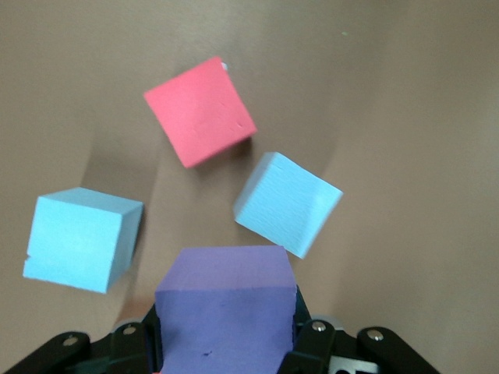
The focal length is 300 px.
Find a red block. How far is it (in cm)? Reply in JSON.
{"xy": [199, 111], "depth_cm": 21.5}
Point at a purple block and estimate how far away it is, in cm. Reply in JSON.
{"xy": [224, 312], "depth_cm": 12.4}
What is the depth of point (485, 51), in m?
0.285
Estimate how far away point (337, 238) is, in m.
0.293
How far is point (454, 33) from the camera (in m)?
0.281
